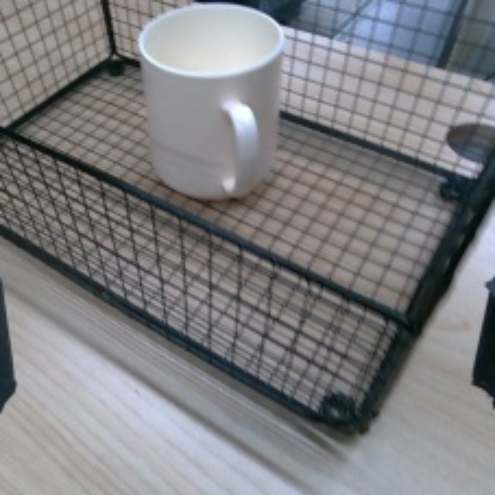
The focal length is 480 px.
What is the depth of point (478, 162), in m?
0.330
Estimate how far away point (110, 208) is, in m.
0.316
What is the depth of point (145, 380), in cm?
24.2
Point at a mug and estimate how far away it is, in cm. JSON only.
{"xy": [212, 99], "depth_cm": 24.5}
